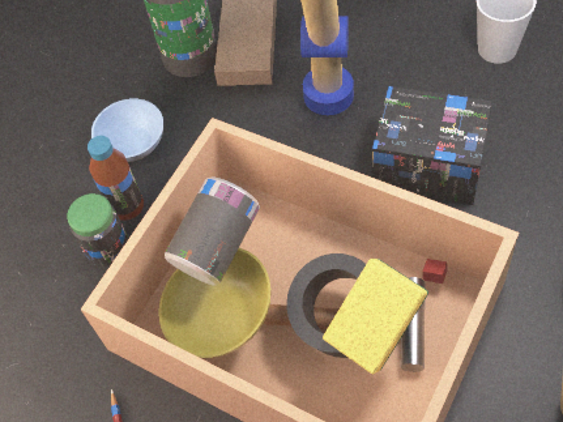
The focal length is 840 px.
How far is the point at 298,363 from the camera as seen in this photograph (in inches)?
40.21

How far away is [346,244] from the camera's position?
43.28 inches

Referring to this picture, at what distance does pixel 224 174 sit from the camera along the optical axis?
1.151 m

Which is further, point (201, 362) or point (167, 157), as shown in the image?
point (167, 157)

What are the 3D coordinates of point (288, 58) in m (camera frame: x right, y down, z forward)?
(0.010, -0.233, 1.278)

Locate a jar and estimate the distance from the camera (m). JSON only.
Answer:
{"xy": [97, 229], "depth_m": 1.039}

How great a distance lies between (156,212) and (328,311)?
240mm

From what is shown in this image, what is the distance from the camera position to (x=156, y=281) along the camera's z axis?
1080 millimetres

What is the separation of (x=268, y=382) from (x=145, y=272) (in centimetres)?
20.1

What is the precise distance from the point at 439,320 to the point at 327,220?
19.6 cm

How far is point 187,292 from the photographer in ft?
3.411

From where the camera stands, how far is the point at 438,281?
3.388ft

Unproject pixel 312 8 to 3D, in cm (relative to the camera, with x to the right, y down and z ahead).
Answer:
(3.7, -23.9, 99.0)

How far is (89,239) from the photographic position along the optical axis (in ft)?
3.450

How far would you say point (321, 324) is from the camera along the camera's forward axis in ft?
3.363

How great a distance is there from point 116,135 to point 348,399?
1.683ft
